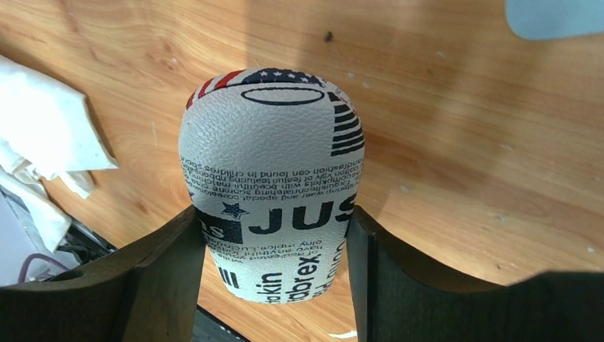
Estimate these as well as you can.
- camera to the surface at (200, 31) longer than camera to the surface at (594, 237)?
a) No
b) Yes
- b
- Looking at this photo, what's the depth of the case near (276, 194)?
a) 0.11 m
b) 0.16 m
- a
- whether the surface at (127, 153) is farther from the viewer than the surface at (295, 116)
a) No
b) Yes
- b
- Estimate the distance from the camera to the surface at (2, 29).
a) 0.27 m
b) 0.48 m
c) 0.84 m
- a
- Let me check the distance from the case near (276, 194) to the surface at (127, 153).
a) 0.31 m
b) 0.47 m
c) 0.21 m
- c
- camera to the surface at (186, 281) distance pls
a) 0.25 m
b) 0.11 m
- b
